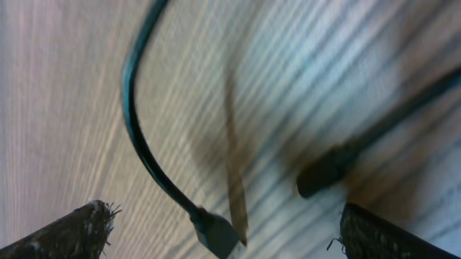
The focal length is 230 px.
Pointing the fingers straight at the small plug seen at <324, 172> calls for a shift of 1.7 inches right and 0.4 inches up.
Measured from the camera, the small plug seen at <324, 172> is 4.0 inches away.
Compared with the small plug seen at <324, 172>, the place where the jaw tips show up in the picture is lower.
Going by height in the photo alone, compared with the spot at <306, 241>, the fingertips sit higher.
